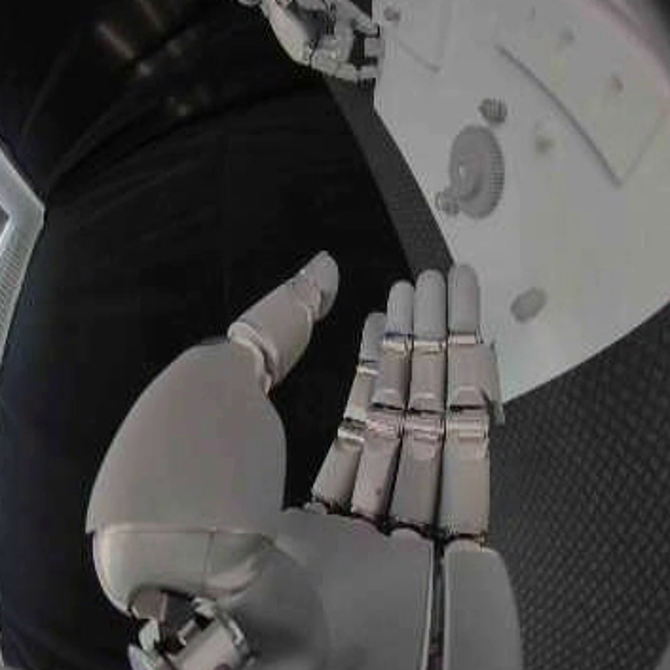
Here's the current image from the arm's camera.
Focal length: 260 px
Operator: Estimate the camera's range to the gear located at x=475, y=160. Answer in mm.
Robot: approx. 176 millimeters
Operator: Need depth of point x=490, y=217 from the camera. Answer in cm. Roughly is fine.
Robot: approx. 19 centimeters
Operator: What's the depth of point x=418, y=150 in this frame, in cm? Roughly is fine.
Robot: approx. 28 centimeters
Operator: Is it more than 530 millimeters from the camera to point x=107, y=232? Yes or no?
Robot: yes
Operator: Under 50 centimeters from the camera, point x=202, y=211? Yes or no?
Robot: no
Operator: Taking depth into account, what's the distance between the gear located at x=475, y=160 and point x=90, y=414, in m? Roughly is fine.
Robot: approx. 0.98 meters
